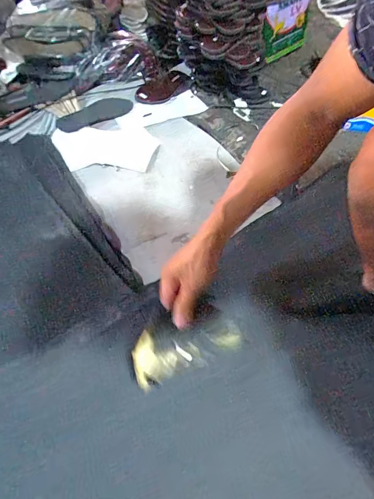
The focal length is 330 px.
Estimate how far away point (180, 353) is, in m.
0.472
